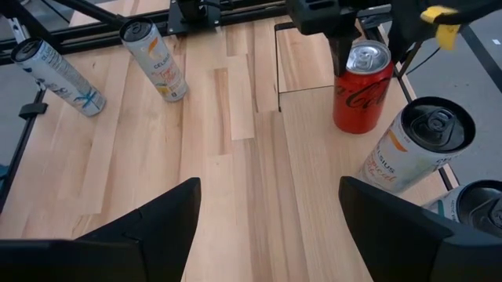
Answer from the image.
In the approach direction, what's the distance between the fingertips and the red cola can at (361, 85)? (in mm) A rough figure will do. Number only. 200
How far do you have to raise or lower the gripper, in its own frame, to point straight at the red cola can at (361, 85)? (in mm) A rough figure will do. Number only. Positive means up. +13
lateral/vertical alignment correction for the pale can at (469, 204)
(in mm) A rough figure will do. Number only. Count right and up as positive. [+152, -53]
Find the left/right offset of the red cola can at (361, 85) relative to the tips of the gripper. (in mm) A rough figure will do. Number only. Use signs: + is right. +118
What's the spacing between the jaw tips and the white can at (429, 134)? (in mm) A rough figure will do. Number only. 177
fingertips to the pale can at (469, 204), forward component along the approach axis only? (in mm) A rough figure will do. Number only. 63
